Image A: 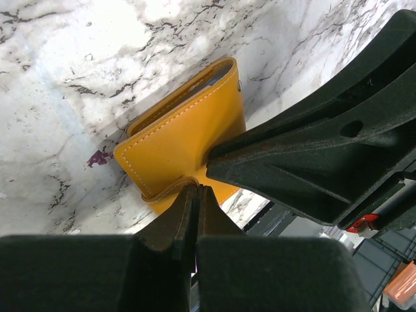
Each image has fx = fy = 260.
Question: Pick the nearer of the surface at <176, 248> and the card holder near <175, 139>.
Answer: surface at <176, 248>

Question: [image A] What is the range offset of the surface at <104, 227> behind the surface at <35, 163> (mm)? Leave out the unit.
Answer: 46

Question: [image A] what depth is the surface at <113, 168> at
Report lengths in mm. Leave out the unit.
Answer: 132

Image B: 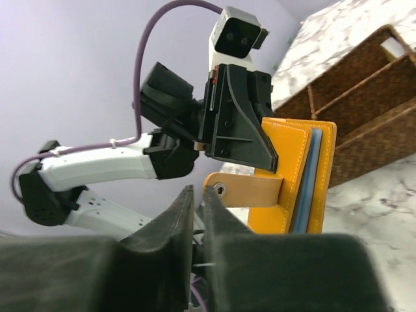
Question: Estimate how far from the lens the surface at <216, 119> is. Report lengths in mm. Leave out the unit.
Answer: 271

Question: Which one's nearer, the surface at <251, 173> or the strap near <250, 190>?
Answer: strap near <250, 190>

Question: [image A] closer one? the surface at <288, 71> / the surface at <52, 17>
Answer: surface at <52, 17>

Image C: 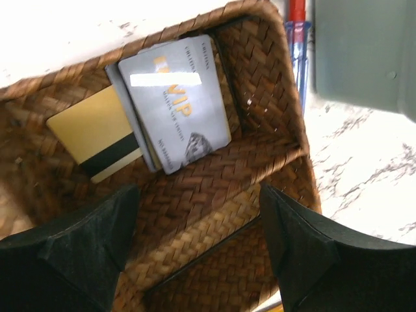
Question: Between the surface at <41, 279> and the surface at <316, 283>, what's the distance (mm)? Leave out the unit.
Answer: 78

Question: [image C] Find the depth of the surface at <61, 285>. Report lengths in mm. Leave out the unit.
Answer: 75

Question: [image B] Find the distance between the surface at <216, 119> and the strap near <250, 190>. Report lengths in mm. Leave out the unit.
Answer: 119

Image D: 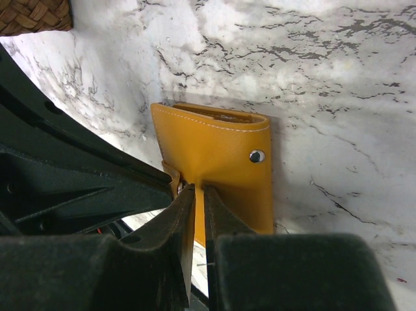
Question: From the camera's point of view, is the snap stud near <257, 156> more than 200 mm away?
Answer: no

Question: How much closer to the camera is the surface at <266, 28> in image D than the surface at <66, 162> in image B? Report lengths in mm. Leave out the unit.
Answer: 294

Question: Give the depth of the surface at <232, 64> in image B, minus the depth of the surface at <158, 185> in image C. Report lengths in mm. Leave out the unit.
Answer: 75

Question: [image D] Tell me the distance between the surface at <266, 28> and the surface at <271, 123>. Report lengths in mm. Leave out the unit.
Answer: 40

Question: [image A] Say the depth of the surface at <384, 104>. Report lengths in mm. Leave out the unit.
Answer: 101

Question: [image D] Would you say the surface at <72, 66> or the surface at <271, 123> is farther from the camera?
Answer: surface at <72, 66>

